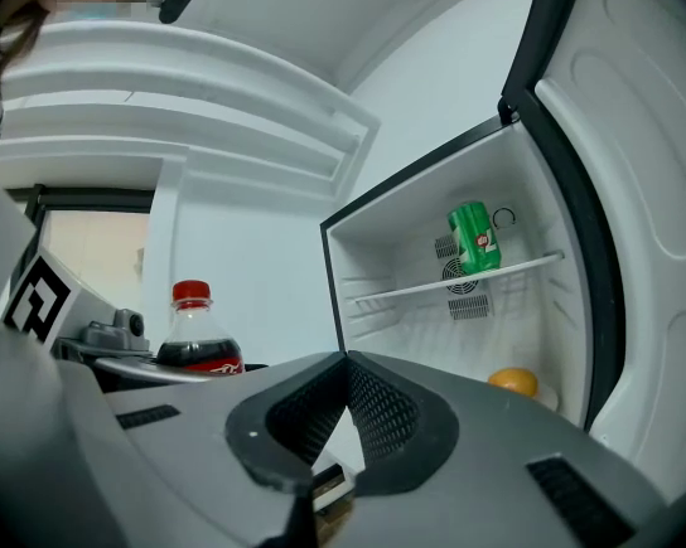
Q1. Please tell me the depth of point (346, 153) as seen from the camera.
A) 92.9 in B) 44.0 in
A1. B) 44.0 in

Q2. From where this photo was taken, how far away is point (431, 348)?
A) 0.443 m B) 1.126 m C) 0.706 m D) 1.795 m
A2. A) 0.443 m

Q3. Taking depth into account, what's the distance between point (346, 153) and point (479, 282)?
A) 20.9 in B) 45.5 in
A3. B) 45.5 in

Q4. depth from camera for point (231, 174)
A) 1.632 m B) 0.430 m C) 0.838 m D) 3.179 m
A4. C) 0.838 m

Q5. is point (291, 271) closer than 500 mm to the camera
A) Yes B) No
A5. B) No

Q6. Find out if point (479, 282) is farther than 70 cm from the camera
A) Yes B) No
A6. B) No

